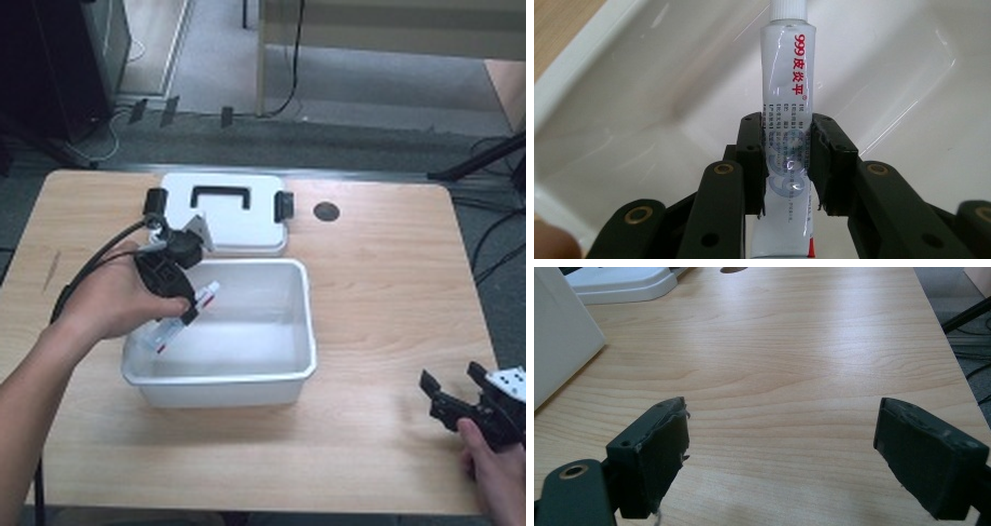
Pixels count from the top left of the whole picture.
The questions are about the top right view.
The distance between the lens and the spot at pixel (x=707, y=23) is 179 millimetres.
Of the white tube at (x=789, y=108) and the spot at pixel (x=986, y=75), the lower depth value goes to the white tube at (x=789, y=108).
The spot at pixel (x=986, y=75) lies at a distance from the white tube at (x=789, y=108) of about 190 millimetres.
Measured from the camera, the farther of the spot at pixel (x=932, y=21) and the spot at pixel (x=771, y=107) is the spot at pixel (x=932, y=21).
The camera depth at the spot at pixel (x=582, y=67) is 65 millimetres.
The vector from the spot at pixel (x=846, y=165) to the spot at pixel (x=717, y=96) has a length of 138 millimetres.
